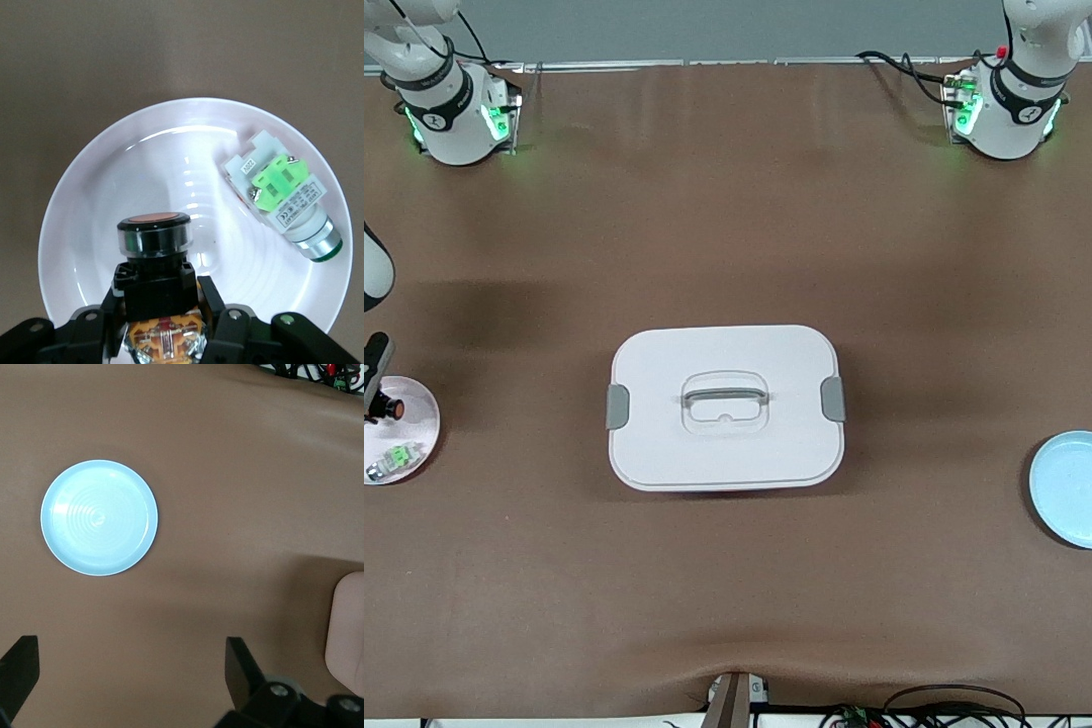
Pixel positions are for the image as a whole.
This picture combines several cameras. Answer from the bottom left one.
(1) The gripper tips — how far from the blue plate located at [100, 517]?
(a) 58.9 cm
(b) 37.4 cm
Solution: b
